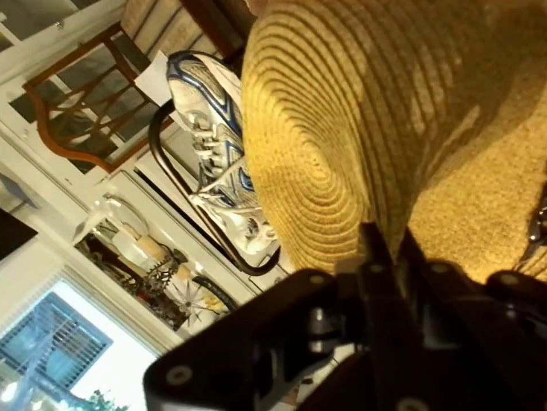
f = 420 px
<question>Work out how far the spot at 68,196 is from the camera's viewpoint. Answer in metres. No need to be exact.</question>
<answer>1.76 metres.</answer>
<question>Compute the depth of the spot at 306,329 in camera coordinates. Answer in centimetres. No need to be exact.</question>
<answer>12 centimetres.</answer>
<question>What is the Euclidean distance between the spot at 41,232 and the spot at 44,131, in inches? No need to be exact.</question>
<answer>21 inches.</answer>
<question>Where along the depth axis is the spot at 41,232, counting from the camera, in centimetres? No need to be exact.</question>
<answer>198 centimetres.</answer>
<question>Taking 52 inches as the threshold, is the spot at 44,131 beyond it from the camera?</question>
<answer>Yes.</answer>
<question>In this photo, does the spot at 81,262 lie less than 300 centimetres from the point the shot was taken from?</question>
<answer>Yes.</answer>
